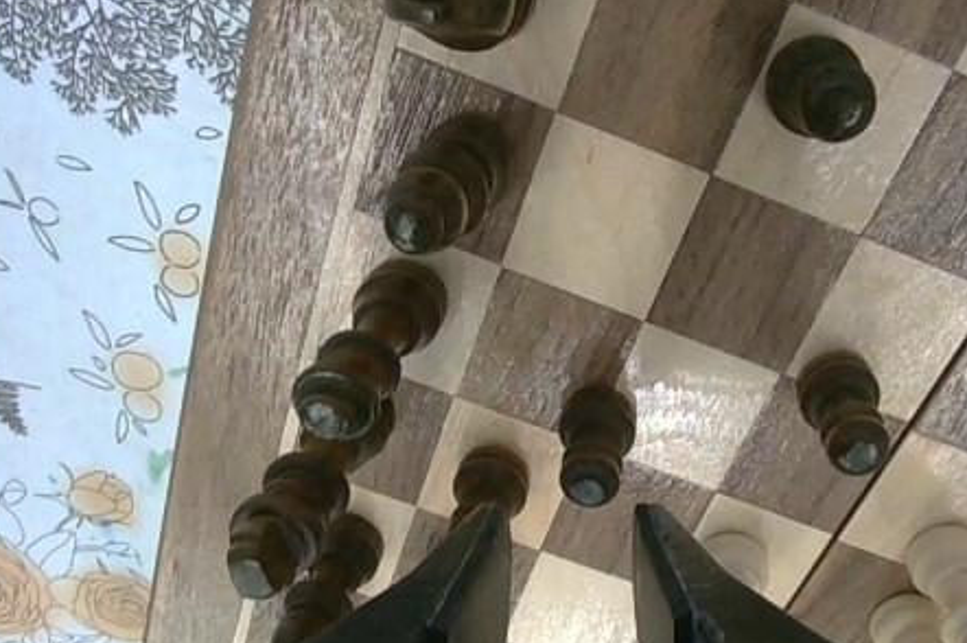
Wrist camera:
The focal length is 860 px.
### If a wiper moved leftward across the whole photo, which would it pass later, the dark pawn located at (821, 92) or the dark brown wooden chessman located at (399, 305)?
the dark brown wooden chessman

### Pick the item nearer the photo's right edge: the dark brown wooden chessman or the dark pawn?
the dark pawn

